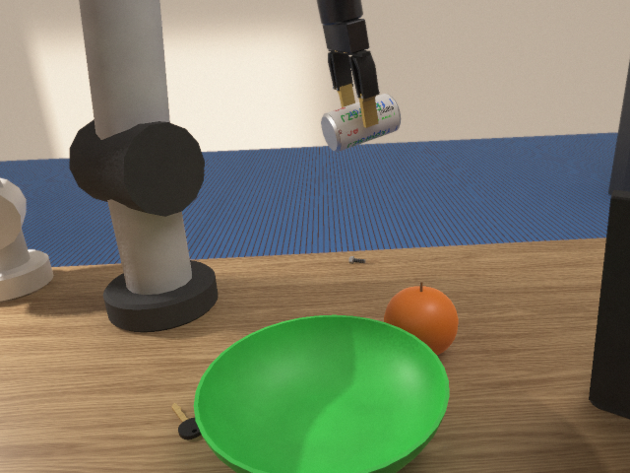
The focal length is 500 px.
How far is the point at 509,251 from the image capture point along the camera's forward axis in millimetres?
703

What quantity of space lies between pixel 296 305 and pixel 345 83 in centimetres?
42.2

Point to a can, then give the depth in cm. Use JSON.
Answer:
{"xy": [351, 126], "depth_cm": 79.7}

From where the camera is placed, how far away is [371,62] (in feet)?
2.432

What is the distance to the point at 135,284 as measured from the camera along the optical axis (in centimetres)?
57.3

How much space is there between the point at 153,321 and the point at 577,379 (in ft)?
1.419

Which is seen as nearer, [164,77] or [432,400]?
[432,400]

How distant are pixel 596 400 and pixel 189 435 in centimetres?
33.2

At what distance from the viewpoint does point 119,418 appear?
0.436m

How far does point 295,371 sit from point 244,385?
5.0 cm

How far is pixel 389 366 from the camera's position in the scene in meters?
0.442

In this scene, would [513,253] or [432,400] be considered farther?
[513,253]

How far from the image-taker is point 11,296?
65.6cm

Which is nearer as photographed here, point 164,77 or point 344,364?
point 344,364

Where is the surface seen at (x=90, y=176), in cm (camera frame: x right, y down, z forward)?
(-23.3, -6.2, 53.3)

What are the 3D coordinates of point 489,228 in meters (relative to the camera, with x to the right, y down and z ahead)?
(0.922, -0.045, 2.565)

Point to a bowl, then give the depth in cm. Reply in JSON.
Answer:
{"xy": [322, 398], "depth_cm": 43.3}

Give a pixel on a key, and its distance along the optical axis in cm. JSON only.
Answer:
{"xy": [186, 425], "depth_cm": 41.6}

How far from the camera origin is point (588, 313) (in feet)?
1.755

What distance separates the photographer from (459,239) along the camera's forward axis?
244.1cm
